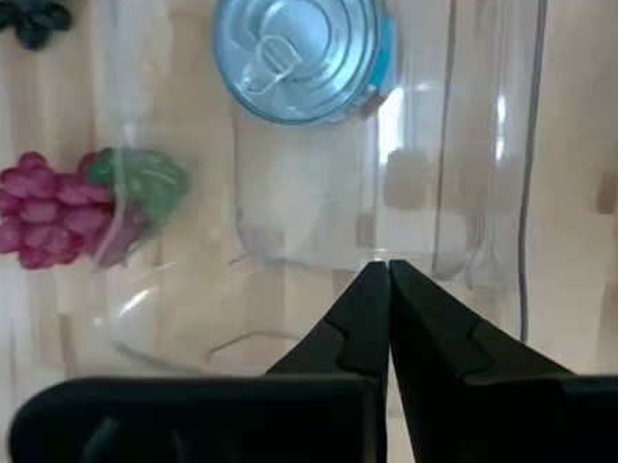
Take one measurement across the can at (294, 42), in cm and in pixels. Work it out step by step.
True size ≈ 9.1 cm
Edges: (212, 42), (395, 42)
Apparent size = 395 - 212 = 183 px
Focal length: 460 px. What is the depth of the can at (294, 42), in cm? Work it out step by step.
Depth = focal length * true size / apparent size = 460 * 9.1 / 183 = 22.9 cm
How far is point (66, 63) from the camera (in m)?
0.291
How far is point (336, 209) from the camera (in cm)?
26.2
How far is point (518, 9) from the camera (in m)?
0.222
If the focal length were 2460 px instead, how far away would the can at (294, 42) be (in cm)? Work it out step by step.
Depth = focal length * true size / apparent size = 2460 * 9.1 / 183 = 122.3 cm
